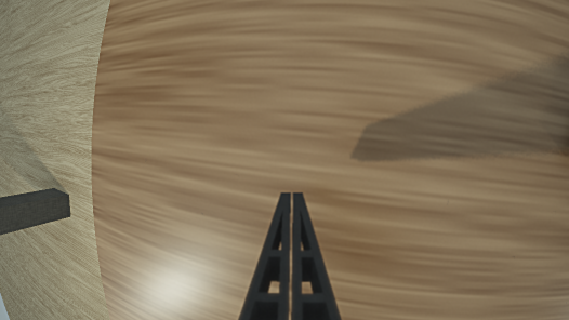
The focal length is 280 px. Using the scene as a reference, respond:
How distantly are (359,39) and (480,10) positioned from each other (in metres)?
0.064

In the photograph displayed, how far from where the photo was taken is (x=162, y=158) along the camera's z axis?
15.6 cm

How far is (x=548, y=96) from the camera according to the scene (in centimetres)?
9.2

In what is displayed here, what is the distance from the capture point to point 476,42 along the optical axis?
0.335 ft

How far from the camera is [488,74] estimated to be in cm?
10.2

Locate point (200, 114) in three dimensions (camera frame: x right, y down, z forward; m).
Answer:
(-0.045, -0.024, 0.146)

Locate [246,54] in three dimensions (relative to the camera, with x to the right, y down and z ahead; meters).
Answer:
(-0.019, -0.053, 0.135)

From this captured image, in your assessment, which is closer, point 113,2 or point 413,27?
point 413,27

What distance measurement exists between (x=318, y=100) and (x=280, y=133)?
0.078 feet

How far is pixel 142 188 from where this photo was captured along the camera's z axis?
0.535ft

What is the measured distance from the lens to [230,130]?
141 mm

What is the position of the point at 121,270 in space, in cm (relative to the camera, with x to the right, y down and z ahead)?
(-12.2, 8.4, 17.8)

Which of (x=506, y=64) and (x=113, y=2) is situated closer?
(x=506, y=64)

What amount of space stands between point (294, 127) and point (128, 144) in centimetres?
11.1

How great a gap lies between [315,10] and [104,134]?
6.25 inches

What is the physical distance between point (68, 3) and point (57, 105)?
0.649 meters

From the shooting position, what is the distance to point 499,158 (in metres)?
0.104

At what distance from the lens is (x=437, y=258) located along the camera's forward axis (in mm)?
115

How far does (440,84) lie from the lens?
11.0 cm

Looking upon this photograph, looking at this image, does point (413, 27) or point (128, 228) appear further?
point (128, 228)

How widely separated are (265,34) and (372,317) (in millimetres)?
154
